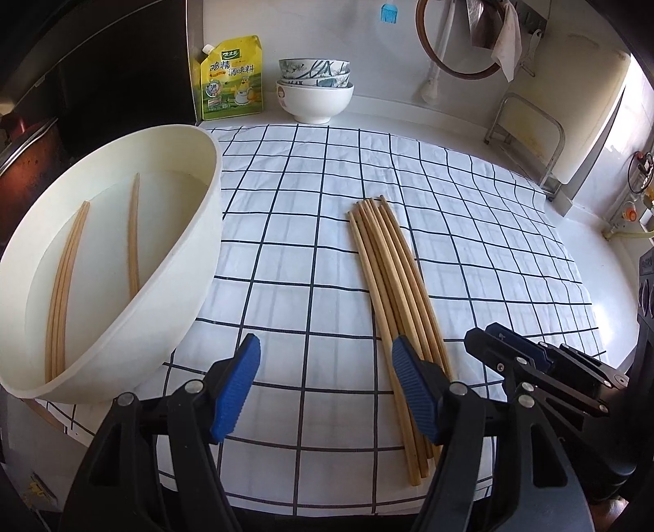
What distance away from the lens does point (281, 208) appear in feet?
0.786

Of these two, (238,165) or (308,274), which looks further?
(238,165)

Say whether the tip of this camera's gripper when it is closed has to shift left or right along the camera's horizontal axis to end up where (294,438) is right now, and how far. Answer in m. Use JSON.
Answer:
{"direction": "left", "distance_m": 0.019}

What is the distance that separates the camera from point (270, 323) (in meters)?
0.171

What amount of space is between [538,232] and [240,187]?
422mm

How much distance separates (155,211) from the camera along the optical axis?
0.195 m

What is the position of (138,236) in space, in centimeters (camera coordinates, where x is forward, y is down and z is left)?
(17.6, -3.4, 16.8)

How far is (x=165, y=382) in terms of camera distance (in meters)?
0.135

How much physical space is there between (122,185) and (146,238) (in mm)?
131

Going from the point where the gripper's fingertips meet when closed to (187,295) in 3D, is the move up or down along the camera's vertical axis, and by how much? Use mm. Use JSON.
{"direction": "up", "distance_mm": 23}

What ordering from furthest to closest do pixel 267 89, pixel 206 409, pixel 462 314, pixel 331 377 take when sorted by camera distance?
pixel 267 89 → pixel 462 314 → pixel 331 377 → pixel 206 409

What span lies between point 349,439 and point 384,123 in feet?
1.683

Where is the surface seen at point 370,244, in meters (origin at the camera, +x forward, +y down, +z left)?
(0.218, -0.027, -0.039)

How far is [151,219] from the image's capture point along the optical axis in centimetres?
18.8

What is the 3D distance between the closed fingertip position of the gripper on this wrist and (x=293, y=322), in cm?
4.9

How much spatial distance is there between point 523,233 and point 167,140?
1.520 feet

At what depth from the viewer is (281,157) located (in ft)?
0.984

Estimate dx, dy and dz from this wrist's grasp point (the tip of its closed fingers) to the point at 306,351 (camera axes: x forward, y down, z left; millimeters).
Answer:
(32, 16, 13)

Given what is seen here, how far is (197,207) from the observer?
20.0cm

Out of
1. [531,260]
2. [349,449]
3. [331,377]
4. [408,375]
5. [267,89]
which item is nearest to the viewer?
[408,375]

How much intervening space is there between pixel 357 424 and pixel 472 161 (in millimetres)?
405

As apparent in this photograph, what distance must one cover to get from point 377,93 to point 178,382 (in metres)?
0.575

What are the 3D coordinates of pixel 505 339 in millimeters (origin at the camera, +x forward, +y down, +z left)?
(139, 45, -126)

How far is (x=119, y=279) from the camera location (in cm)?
14.9

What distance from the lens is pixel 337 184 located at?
0.273 metres

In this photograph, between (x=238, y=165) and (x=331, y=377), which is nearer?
(x=331, y=377)

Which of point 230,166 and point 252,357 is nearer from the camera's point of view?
point 252,357
